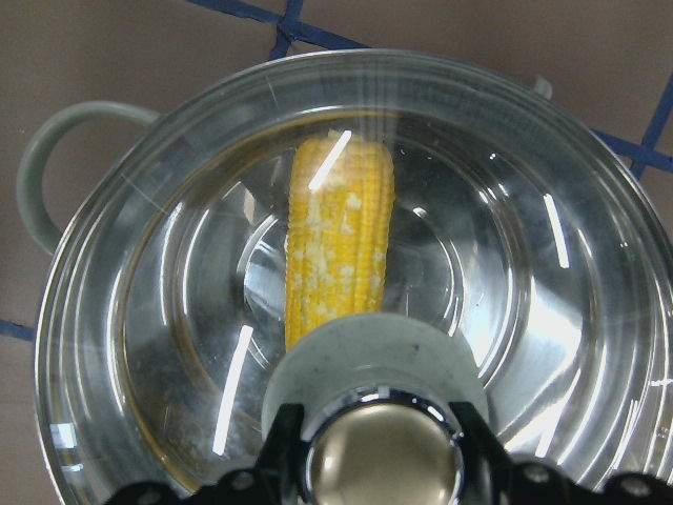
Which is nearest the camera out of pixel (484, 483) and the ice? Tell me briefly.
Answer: I can't find the ice in this picture.
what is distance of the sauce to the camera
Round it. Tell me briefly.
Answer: I can't see the sauce here.
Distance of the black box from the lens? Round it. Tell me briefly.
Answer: The camera can't see the black box from here.
